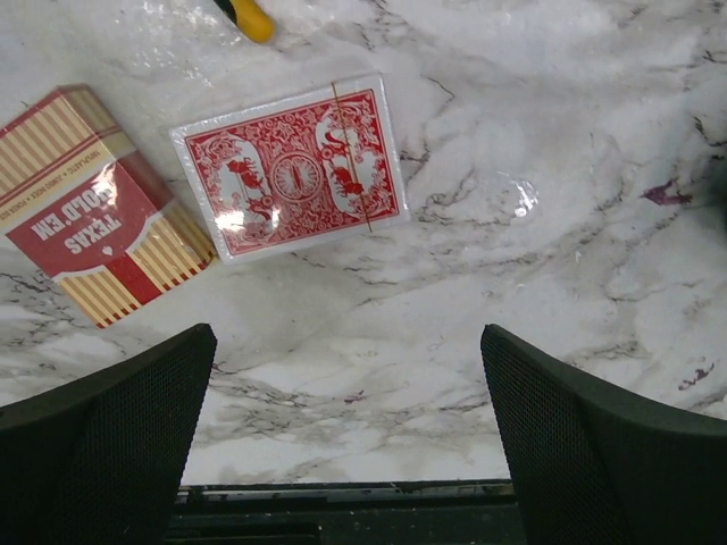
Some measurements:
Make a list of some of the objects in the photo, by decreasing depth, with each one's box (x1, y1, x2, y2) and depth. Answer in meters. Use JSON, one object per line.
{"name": "black object", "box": [165, 481, 526, 545], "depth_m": 0.332}
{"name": "red playing card deck", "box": [170, 75, 409, 263], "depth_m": 0.190}
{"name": "striped card box", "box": [0, 85, 216, 327], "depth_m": 0.188}
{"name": "clear plastic bag", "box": [3, 0, 361, 178], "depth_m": 0.186}

